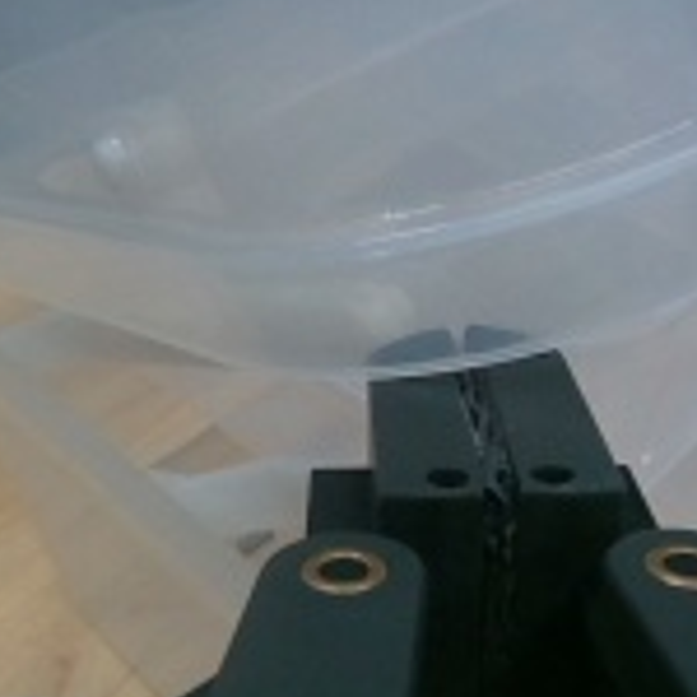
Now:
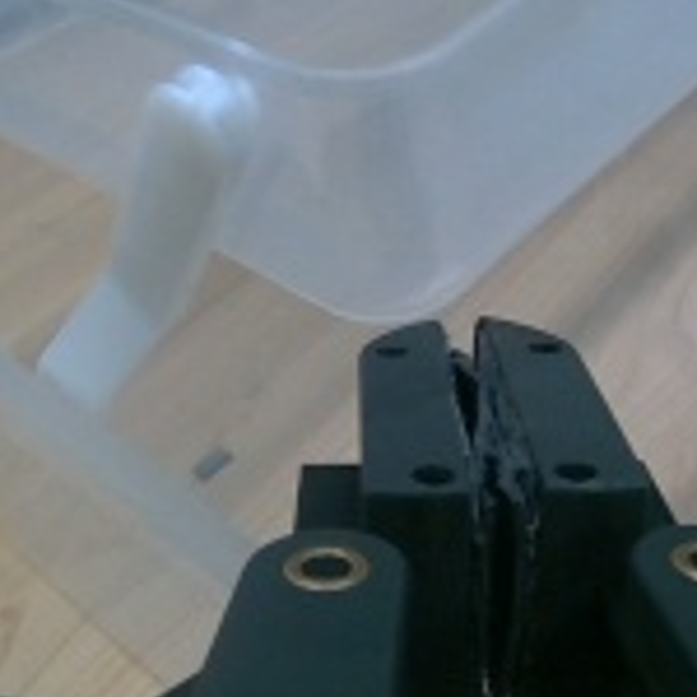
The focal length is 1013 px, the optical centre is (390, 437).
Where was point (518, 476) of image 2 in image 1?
on the gripper
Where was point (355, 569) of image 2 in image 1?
on the gripper
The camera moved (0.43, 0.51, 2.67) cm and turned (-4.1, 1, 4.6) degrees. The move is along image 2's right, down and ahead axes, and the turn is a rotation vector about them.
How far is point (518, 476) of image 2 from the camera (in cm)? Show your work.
Same point in image 1: it moves with the camera, so can't triangulate
Depth ≈ 9.2 cm
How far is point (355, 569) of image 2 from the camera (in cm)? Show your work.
Same point in image 1: it moves with the camera, so can't triangulate
Depth ≈ 7.8 cm
